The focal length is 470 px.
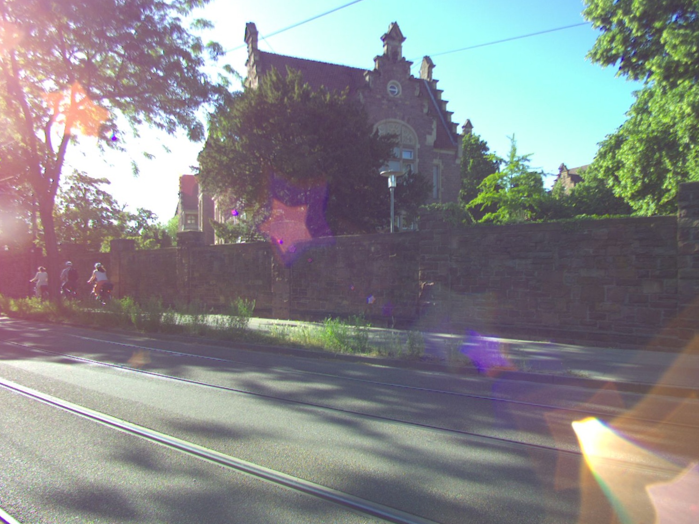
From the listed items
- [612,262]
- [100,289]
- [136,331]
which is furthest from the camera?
[100,289]

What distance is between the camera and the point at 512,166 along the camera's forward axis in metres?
43.9

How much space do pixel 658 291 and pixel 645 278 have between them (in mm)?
279

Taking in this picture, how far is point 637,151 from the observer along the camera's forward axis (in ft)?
50.0

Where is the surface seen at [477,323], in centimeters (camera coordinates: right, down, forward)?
(271, 127, 1008)

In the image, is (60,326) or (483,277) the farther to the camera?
(60,326)

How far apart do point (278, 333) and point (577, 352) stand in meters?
5.53

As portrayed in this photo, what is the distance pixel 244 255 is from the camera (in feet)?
47.3

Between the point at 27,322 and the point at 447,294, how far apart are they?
44.8 feet

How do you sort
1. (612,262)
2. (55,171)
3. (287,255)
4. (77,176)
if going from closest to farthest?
(612,262), (287,255), (55,171), (77,176)

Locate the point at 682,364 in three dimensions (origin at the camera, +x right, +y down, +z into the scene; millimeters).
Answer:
(4812, 1447, 7024)

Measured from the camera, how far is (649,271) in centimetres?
837

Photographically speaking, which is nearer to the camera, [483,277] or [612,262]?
[612,262]

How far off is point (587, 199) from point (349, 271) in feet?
230

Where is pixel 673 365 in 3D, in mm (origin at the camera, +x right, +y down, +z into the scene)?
(4714, 1469, 7066)

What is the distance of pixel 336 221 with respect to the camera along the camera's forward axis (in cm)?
1920

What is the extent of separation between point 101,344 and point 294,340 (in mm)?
4618

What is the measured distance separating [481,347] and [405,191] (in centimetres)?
1173

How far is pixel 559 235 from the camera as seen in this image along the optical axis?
30.3 feet

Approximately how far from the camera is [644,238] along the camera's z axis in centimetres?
844

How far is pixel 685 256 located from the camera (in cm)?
807

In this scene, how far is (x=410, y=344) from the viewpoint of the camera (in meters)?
8.73

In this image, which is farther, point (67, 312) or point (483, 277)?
point (67, 312)
